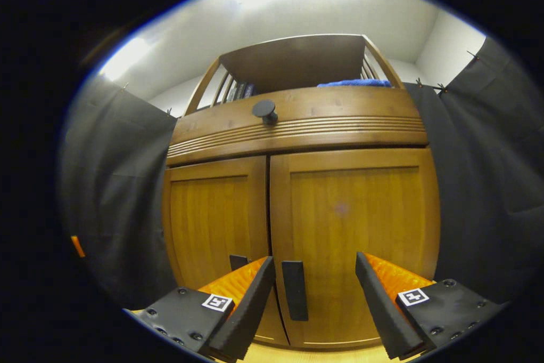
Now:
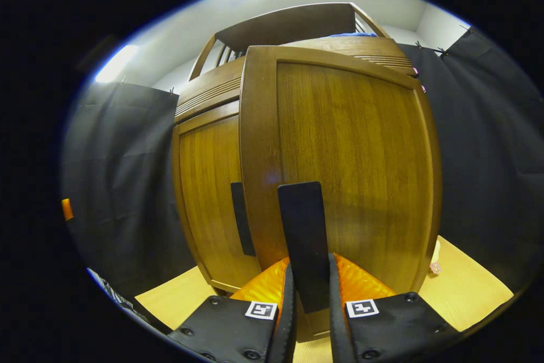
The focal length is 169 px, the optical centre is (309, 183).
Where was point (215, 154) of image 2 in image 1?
[210, 215]
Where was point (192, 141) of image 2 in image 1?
[185, 193]
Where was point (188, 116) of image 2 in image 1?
[182, 162]
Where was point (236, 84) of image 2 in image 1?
[235, 137]
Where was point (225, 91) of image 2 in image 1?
[223, 144]
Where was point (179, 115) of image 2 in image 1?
[172, 157]
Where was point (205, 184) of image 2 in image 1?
[198, 242]
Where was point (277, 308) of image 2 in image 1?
on the gripper
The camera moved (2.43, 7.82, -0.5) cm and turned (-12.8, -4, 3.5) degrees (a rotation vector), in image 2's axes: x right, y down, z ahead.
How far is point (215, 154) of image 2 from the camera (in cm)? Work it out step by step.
Match in image 1: (210, 215)
Lens distortion: too large to triangulate
Estimated depth ≈ 29.0 cm
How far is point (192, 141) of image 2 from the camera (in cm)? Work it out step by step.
Match in image 1: (185, 193)
Lens distortion: too large to triangulate
Estimated depth ≈ 29.6 cm
